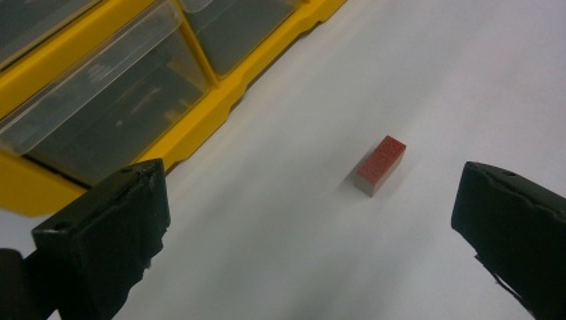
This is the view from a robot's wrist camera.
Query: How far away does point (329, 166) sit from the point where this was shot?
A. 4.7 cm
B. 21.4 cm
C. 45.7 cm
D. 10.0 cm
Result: B. 21.4 cm
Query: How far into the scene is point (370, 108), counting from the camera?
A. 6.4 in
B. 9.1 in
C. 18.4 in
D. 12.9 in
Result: B. 9.1 in
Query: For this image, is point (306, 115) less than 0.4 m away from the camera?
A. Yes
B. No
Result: A. Yes
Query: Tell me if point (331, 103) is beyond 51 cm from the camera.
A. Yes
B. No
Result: B. No
